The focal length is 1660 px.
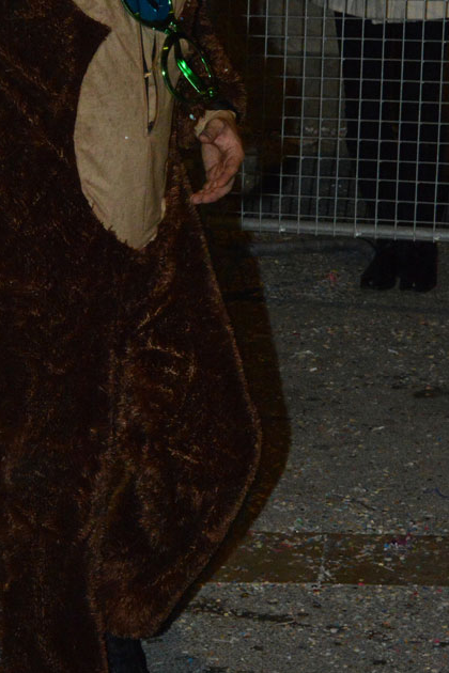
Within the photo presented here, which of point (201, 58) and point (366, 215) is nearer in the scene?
point (201, 58)

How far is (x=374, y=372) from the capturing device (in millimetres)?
5402

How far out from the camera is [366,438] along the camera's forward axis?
488 cm

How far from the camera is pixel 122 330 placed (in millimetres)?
3139

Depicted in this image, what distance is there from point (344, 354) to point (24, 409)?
266cm

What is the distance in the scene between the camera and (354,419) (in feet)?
16.5

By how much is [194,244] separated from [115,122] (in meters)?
0.35

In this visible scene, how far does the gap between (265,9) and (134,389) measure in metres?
3.30

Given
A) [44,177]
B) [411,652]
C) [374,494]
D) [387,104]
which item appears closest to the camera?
[44,177]

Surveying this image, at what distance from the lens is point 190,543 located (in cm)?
331

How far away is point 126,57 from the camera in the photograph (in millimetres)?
3002

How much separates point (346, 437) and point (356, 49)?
179 centimetres

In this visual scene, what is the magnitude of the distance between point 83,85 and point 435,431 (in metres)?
2.27

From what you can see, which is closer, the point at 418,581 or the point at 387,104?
the point at 418,581

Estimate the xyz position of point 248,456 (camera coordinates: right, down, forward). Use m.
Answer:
(0.05, 0.24, 3.30)

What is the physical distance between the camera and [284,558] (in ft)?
13.7

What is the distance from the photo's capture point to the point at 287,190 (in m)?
7.12

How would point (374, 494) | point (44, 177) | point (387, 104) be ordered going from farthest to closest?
point (387, 104)
point (374, 494)
point (44, 177)

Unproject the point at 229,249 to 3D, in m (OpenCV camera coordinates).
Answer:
(0.02, -0.35, 6.61)

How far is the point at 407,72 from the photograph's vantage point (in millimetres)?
6193

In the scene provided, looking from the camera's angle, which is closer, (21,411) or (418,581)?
(21,411)

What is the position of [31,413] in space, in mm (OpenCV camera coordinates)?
(-352, 142, 3027)

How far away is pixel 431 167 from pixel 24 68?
3272 millimetres
